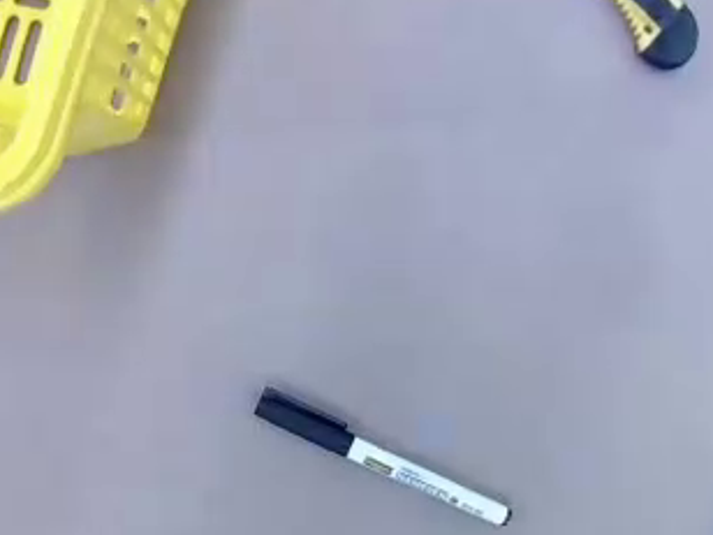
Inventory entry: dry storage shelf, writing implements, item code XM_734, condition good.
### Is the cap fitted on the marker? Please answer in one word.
Yes

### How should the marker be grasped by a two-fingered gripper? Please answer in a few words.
Across the middle of its barrel

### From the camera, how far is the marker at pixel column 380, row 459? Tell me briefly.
Roughly 0.402 m from the viewpoint.

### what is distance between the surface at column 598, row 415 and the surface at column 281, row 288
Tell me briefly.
approx 0.169 m

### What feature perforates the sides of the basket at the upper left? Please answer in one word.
Holes

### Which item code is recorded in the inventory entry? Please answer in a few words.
XM_734

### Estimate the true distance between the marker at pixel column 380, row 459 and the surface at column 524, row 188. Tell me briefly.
The distance is about 0.149 m.

